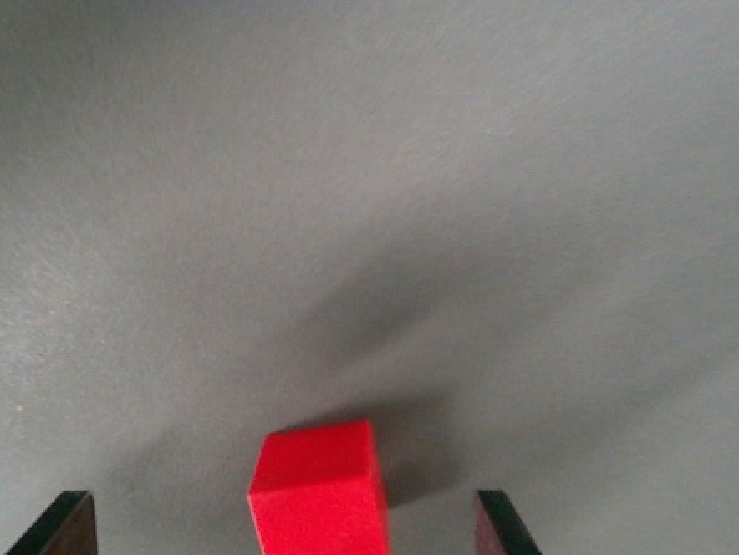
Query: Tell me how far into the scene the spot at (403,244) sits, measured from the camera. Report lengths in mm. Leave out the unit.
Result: 193
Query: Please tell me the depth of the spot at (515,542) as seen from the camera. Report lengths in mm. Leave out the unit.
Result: 124
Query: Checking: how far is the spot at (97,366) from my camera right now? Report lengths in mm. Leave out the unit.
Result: 200
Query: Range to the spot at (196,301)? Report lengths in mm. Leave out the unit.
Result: 196
